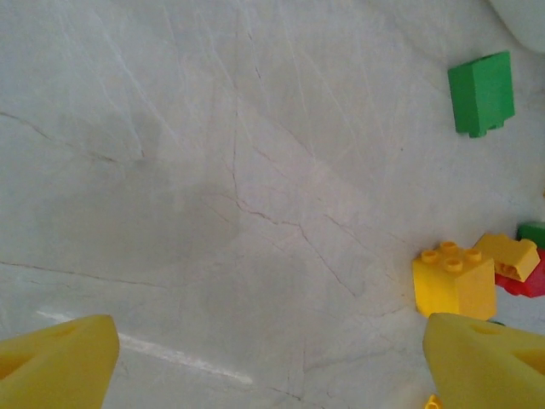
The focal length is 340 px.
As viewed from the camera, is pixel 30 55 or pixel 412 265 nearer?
pixel 30 55

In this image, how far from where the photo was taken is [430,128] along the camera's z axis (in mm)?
196

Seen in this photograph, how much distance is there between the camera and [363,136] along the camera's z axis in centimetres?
17.8

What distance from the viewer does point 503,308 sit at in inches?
10.08

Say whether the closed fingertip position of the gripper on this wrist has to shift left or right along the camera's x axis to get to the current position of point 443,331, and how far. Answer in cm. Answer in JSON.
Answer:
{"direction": "right", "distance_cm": 4.4}

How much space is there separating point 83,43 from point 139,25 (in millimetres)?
21

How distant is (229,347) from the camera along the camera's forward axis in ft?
0.55

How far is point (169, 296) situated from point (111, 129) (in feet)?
0.25

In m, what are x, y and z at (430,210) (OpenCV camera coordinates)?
(0.102, 0.003, 0.207)

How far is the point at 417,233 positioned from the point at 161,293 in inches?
6.03

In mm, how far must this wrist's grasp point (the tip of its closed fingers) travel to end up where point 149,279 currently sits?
76

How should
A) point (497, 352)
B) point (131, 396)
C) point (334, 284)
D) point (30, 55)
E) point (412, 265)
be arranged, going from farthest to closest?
point (412, 265), point (334, 284), point (131, 396), point (30, 55), point (497, 352)

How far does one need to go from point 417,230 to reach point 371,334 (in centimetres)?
7.0

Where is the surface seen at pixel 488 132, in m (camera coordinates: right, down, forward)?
(0.144, -0.048, 0.216)

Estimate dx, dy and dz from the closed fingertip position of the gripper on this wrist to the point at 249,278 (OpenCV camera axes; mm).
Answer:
(-10, 1, 74)

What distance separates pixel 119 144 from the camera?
0.438 ft

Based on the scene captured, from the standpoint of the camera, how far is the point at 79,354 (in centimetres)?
7.6

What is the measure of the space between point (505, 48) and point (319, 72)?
138 millimetres

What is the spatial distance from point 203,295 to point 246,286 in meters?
0.02

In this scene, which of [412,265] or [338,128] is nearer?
[338,128]

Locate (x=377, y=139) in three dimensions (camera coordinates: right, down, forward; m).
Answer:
(0.060, -0.036, 0.182)

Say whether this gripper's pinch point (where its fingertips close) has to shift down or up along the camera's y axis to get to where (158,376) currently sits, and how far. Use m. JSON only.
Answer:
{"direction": "down", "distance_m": 0.045}

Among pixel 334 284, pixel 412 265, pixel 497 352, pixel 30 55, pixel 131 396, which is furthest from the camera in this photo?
pixel 412 265

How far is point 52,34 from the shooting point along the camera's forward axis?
0.12 m

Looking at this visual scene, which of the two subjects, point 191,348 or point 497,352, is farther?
point 191,348

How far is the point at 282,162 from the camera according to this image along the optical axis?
0.16m

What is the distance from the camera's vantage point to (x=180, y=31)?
0.443ft
